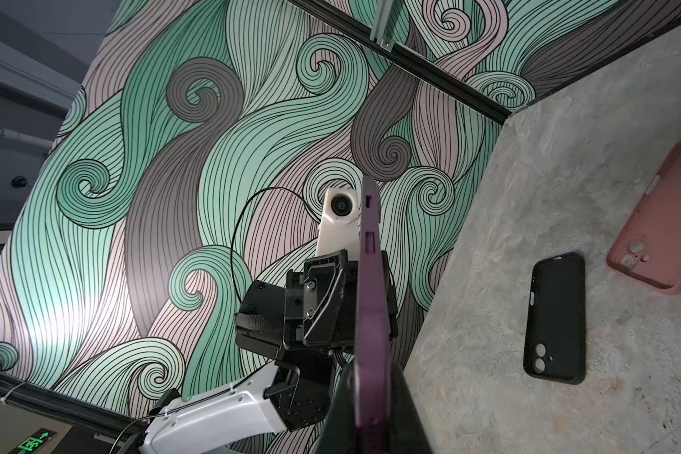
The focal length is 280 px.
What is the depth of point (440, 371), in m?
0.55
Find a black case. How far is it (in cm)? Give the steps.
Pixel: (555, 318)
Endpoints: (554, 256), (554, 381)
Size in the image = 381 − 256 = 125 px
Physical size ≈ 15.3 cm
Distance from the camera = focal length × physical size ÷ size in the image = 280 × 15.3 ÷ 125 = 34.3 cm
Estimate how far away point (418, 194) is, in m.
0.76
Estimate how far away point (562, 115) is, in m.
0.52
